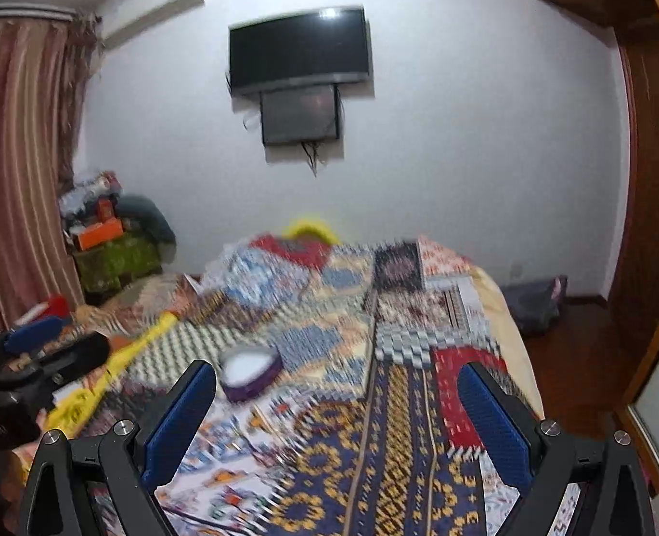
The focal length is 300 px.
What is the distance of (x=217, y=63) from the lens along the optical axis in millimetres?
1326

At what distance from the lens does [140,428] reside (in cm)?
6.4

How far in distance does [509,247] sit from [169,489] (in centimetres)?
180.5

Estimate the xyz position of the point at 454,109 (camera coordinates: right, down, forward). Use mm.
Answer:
(636, -823, 1284)

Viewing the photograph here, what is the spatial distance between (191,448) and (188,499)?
3.21 inches

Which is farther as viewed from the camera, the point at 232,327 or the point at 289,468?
the point at 232,327

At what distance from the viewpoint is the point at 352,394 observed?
346 mm

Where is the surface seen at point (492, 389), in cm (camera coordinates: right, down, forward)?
(5.6, 4.1, 8.5)

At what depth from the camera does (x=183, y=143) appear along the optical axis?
1523 millimetres

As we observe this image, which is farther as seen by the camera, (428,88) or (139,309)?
(428,88)

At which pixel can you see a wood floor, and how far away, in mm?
(579, 350), 1181 mm

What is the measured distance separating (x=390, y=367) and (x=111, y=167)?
2217 mm

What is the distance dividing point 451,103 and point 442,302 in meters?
1.159

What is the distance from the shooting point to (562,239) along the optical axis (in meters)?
1.420

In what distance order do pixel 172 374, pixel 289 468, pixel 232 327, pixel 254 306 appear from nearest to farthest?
pixel 289 468, pixel 172 374, pixel 232 327, pixel 254 306

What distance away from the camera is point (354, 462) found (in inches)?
9.17

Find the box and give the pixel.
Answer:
[249, 371]

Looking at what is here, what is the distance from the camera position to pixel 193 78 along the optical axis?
1370mm

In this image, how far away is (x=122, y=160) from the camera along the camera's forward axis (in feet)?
5.227
